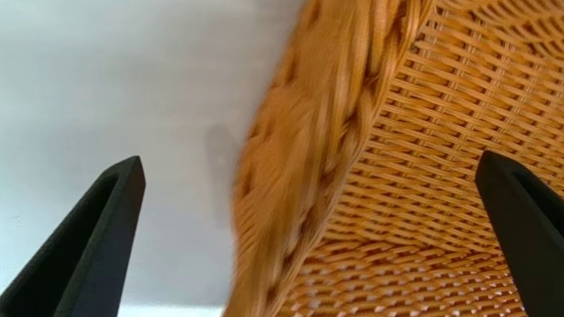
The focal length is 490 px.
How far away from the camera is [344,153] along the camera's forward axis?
0.114 metres

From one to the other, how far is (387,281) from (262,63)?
0.123m

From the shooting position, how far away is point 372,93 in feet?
0.357

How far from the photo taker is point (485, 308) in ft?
0.812

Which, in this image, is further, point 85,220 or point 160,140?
point 160,140

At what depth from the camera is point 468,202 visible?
261mm

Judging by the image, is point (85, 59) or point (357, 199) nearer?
point (85, 59)

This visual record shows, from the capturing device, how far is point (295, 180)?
0.117 meters

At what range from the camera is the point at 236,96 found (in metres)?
0.196

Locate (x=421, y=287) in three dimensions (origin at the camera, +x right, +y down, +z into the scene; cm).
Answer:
(7.1, 6.5, 24.1)

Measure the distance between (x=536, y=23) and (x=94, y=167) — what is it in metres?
0.187

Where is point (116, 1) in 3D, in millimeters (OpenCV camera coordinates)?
(-54, -52, 163)

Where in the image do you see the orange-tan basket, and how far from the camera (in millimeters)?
(365, 87), 108 millimeters

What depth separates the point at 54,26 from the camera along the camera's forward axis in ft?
0.521

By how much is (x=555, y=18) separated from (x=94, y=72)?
0.568ft

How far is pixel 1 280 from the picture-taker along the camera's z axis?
0.637 feet

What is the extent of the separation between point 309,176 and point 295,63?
84mm

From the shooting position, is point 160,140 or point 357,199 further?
point 357,199
